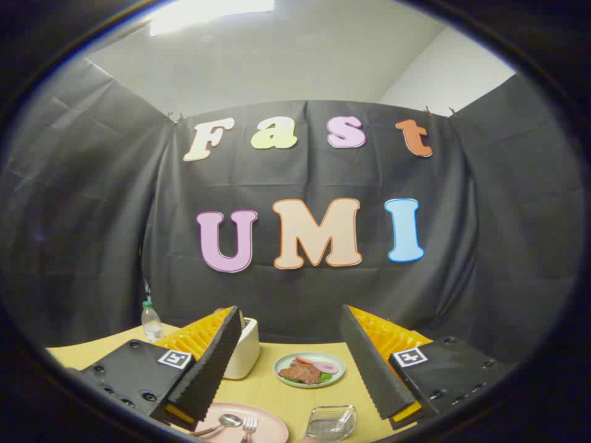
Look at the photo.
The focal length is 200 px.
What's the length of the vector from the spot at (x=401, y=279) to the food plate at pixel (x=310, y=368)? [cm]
The distance is about 51.7 cm.

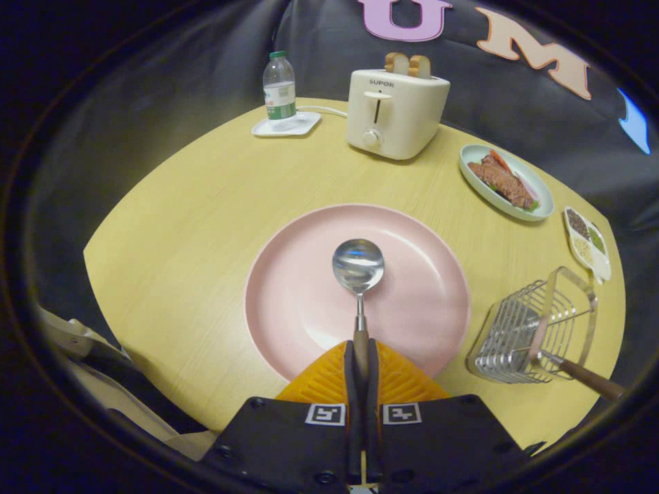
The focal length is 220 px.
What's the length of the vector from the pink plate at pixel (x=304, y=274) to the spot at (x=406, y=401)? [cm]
The distance is about 16.8 cm.

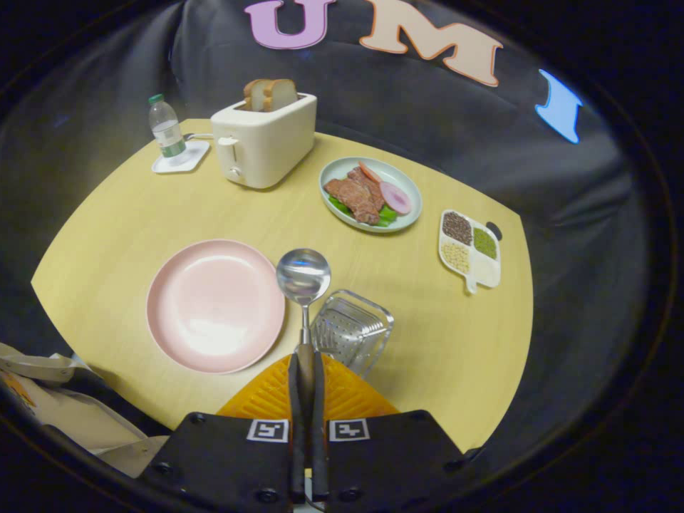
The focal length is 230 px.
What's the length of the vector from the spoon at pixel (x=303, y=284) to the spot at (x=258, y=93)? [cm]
The distance is about 39.4 cm.

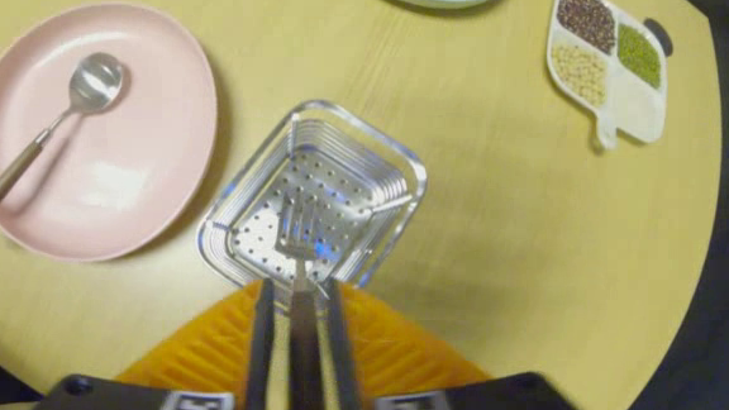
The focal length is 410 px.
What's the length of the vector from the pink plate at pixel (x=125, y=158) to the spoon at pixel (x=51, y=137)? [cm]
The distance is about 6.4 cm.

